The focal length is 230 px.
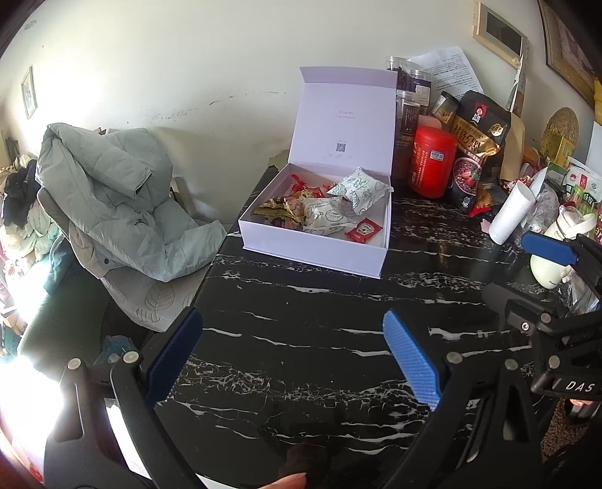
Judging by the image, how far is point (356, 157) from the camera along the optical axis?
45.1 cm

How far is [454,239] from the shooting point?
371 mm

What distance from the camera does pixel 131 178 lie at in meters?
0.569

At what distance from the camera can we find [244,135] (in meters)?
0.694

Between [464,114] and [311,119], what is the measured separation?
39.6 cm

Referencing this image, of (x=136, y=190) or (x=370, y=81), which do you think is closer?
(x=370, y=81)

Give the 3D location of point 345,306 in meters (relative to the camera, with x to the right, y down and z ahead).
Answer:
(0.070, 0.088, 0.295)

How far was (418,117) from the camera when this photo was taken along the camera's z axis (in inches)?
16.62

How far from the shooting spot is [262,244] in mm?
363

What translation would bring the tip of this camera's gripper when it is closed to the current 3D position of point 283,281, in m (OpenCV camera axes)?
(-0.014, 0.024, 0.202)

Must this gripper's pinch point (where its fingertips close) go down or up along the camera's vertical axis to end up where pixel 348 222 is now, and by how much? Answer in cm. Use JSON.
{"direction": "up", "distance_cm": 6.6}

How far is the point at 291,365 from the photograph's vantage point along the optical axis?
0.240 meters

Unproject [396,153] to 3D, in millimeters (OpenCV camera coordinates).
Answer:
(240, -205, 474)

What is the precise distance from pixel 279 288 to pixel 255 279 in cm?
4.1

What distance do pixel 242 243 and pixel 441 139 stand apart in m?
0.454

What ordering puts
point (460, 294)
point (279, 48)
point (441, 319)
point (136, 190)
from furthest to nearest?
point (136, 190), point (279, 48), point (460, 294), point (441, 319)

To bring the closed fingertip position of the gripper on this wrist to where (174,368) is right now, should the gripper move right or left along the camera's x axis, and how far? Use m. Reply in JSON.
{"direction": "left", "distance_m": 0.048}

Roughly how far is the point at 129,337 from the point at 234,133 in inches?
35.23

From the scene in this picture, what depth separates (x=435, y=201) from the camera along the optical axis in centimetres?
46.3

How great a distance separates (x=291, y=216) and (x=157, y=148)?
683mm

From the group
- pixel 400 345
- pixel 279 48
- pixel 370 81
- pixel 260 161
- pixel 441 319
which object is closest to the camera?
pixel 400 345

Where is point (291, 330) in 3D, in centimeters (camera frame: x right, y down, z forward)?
(-0.3, 11.2, 27.3)

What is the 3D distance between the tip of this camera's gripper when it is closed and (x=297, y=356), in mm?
155

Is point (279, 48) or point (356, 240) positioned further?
point (279, 48)

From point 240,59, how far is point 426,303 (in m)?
0.757

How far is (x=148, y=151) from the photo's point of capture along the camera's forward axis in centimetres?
68.0

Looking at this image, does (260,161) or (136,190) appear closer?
(136,190)
